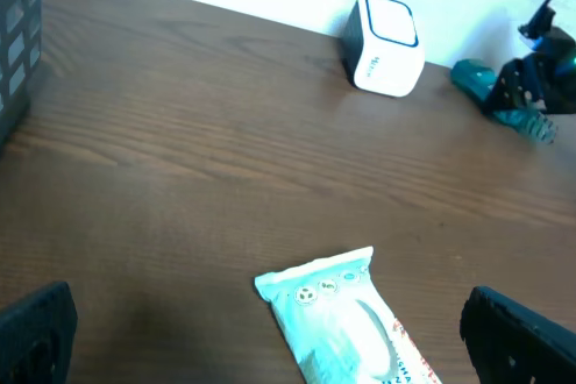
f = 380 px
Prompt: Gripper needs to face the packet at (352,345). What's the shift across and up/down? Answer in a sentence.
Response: Slide 4.1 cm to the right and 10.1 cm down.

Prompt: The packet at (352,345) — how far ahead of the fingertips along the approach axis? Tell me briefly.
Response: About 7.3 cm along the axis.

